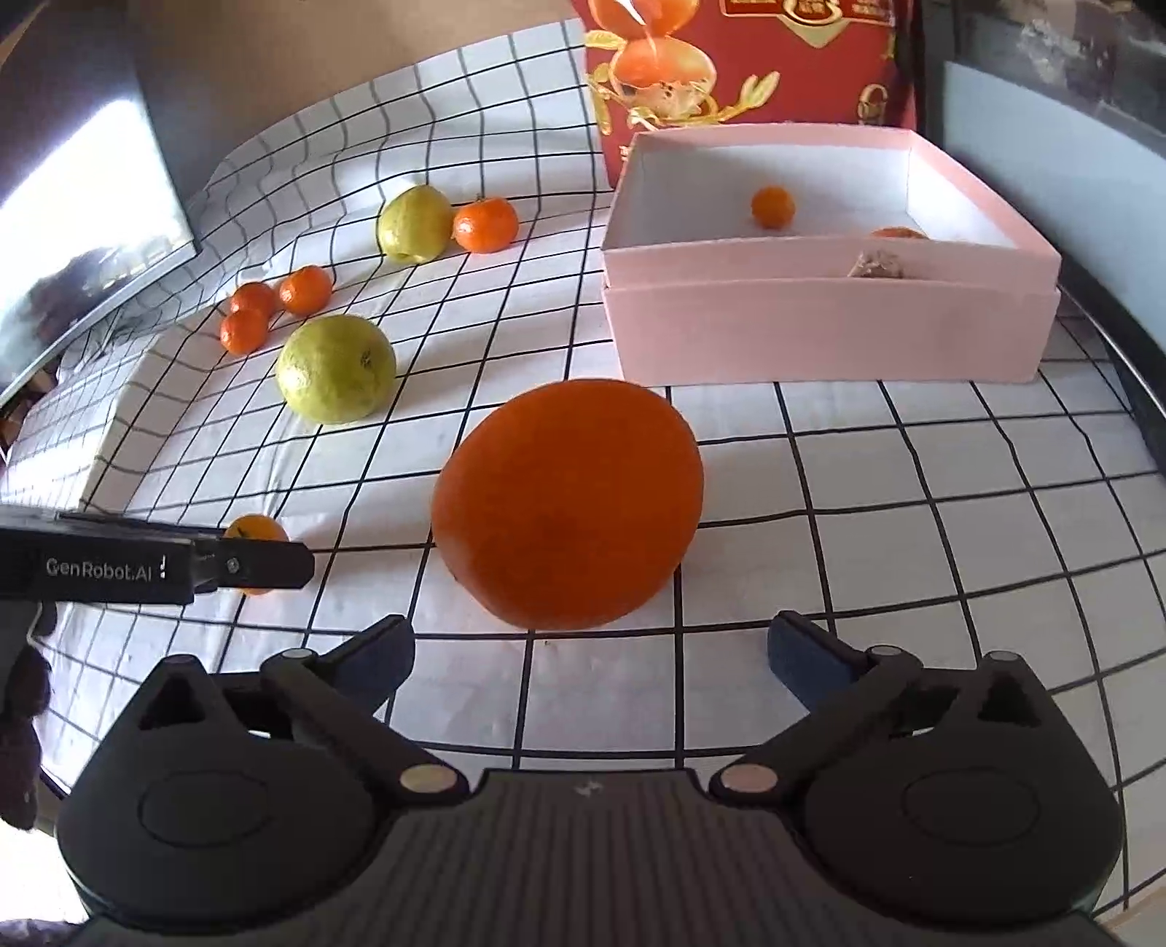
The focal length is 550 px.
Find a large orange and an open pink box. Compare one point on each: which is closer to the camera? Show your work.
Large orange: at (569, 502), depth ≈ 13.2 cm
Open pink box: at (823, 328), depth ≈ 19.7 cm
Comparison: 13.2 < 19.7
Answer: large orange
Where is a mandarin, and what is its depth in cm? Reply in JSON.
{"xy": [772, 206], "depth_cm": 30.2}
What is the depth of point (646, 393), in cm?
14.8
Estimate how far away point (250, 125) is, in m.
0.399
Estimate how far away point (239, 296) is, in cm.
39.8
